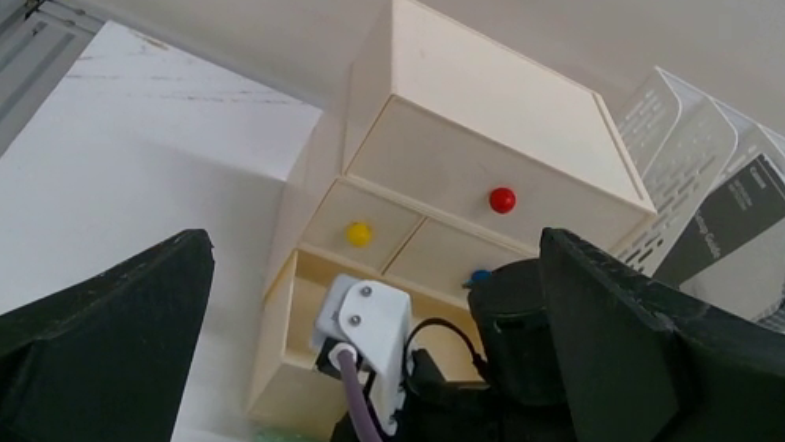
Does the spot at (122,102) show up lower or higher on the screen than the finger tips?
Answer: Higher.
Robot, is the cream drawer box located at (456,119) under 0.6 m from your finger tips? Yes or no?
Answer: Yes.
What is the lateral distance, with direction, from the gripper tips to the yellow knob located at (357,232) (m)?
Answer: Left by 0.022 m.
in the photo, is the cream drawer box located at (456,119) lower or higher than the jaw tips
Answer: Higher.
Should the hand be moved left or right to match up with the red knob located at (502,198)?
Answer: Right.
